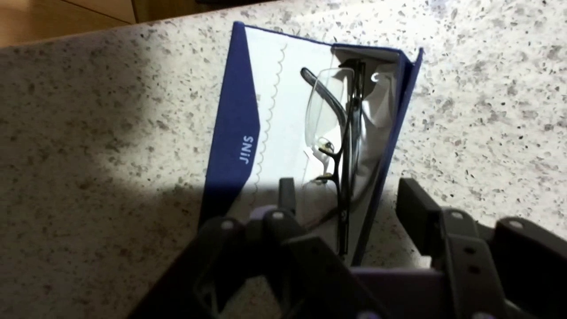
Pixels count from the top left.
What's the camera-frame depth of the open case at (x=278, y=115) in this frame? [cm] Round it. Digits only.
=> 23
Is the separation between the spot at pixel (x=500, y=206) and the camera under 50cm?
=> yes
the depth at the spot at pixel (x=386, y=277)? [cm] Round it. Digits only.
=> 9
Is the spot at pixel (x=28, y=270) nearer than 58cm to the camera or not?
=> yes
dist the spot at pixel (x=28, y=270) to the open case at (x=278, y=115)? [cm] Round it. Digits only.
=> 25
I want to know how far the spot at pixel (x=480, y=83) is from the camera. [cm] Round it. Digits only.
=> 22
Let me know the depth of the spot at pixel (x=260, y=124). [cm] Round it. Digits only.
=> 23
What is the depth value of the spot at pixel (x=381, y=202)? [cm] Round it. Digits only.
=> 24
